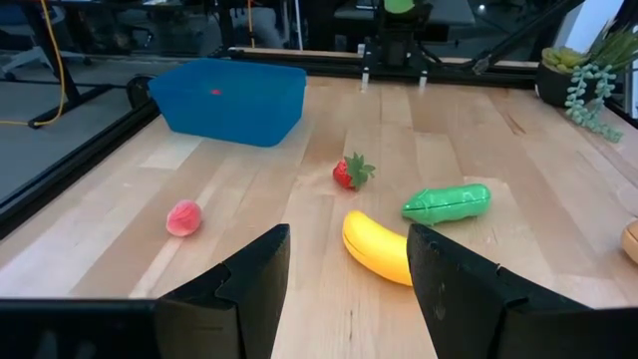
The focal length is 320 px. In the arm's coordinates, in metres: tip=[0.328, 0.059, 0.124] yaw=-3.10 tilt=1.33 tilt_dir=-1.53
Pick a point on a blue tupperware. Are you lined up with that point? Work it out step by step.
Blue tupperware: pixel (226, 100)
Going straight down, the gripper lands: below the image
Offset right in the image ≈ -0.125 m
Offset up in the image ≈ 0.293 m
Image right, in the arm's axes = (cos(yaw), sin(yaw)) = (cos(-3.10), sin(-3.10)) = (-0.999, -0.042)
Image up, in the arm's axes = (-sin(yaw), cos(yaw)) = (0.042, -0.999)
Move = offset right × image right + offset up × image up = -0.125 × (-0.999, -0.042) + 0.293 × (0.042, -0.999) = (0.137, -0.287) m
New position = tip + move = (0.328, 0.059) + (0.137, -0.287) = (0.465, -0.228) m
Distance to move = √(0.137² + (-0.287)²) = 0.318 m
Lined up (within 0.02 m)? 0.318 ≥ 0.02, so no
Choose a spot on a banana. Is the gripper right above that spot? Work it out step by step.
Banana: pixel (375, 244)
Going straight down, the gripper lands: below the image
Offset right in the image ≈ 0.031 m
Offset up in the image ≈ 0.100 m
Image right, in the arm's axes = (cos(yaw), sin(yaw)) = (cos(-3.10), sin(-3.10)) = (-0.999, -0.042)
Image up, in the arm's axes = (-sin(yaw), cos(yaw)) = (0.042, -0.999)
Move = offset right × image right + offset up × image up = 0.031 × (-0.999, -0.042) + 0.100 × (0.042, -0.999) = (-0.027, -0.101) m
New position = tip + move = (0.328, 0.059) + (-0.027, -0.101) = (0.301, -0.042) m
Distance to move = √((-0.027)² + (-0.101)²) = 0.105 m
Lined up (within 0.02 m)? 0.105 ≥ 0.02, so no
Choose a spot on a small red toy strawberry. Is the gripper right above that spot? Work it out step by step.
Small red toy strawberry: pixel (351, 173)
Going straight down, the gripper lands: below the image
Offset right in the image ≈ 0.020 m
Offset up in the image ≈ 0.201 m
Image right, in the arm's axes = (cos(yaw), sin(yaw)) = (cos(-3.10), sin(-3.10)) = (-0.999, -0.042)
Image up, in the arm's axes = (-sin(yaw), cos(yaw)) = (0.042, -0.999)
Move = offset right × image right + offset up × image up = 0.020 × (-0.999, -0.042) + 0.201 × (0.042, -0.999) = (-0.012, -0.202) m
New position = tip + move = (0.328, 0.059) + (-0.012, -0.202) = (0.316, -0.143) m
Distance to move = √((-0.012)² + (-0.202)²) = 0.202 m
Lined up (within 0.02 m)? 0.202 ≥ 0.02, so no
